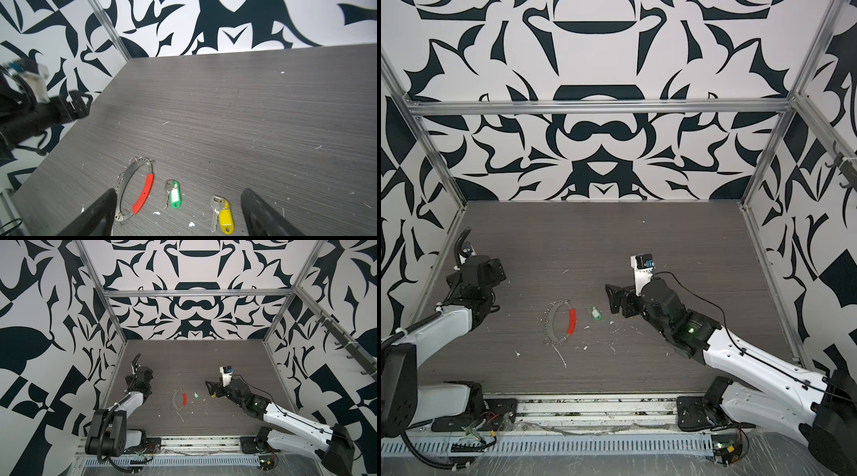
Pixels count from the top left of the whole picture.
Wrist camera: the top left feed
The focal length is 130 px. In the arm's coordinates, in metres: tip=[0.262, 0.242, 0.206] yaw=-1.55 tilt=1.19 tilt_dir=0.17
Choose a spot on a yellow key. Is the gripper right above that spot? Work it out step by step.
Yellow key: at (224, 216)
Where the gripper would land: (216, 219)
Offset right in the image ~ 0.015 m
Offset up in the image ~ 0.003 m
Image right, in the arm's axes = (cos(yaw), sin(yaw)) = (cos(-1.55), sin(-1.55)) = (0.021, -1.000)
Image up, in the arm's axes = (-sin(yaw), cos(yaw)) = (1.000, 0.021)
Move = offset right * image right + offset up * image up = 0.015 * (0.021, -1.000) + 0.003 * (1.000, 0.021) = (0.003, -0.015) m
Target = tip + move = (0.262, 0.242) + (0.003, -0.015) = (0.265, 0.227) m
Distance to move = sqrt(0.003**2 + (-0.015)**2) = 0.015 m
Lined up (within 0.02 m)? 0.015 < 0.02, so yes
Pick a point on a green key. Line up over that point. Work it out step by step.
Green key: at (173, 194)
Where the gripper would land: (216, 219)
Offset right in the image ~ -0.082 m
Offset up in the image ~ 0.044 m
Image right, in the arm's axes = (cos(yaw), sin(yaw)) = (cos(-1.55), sin(-1.55)) = (0.021, -1.000)
Image up, in the arm's axes = (-sin(yaw), cos(yaw)) = (1.000, 0.021)
Move = offset right * image right + offset up * image up = -0.082 * (0.021, -1.000) + 0.044 * (1.000, 0.021) = (0.042, 0.083) m
Target = tip + move = (0.262, 0.242) + (0.042, 0.083) = (0.304, 0.325) m
Distance to move = sqrt(0.042**2 + 0.083**2) = 0.093 m
Lined up before the move (within 0.02 m)? 0.093 >= 0.02, so no
